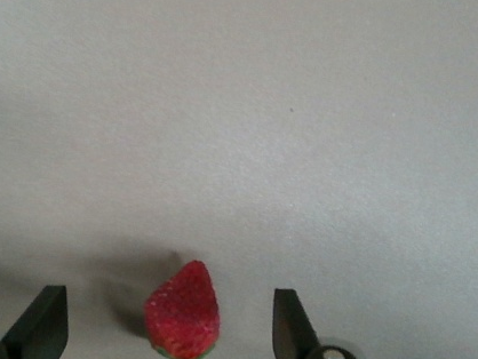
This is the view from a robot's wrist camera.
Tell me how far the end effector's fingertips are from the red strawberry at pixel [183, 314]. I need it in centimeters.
0.7
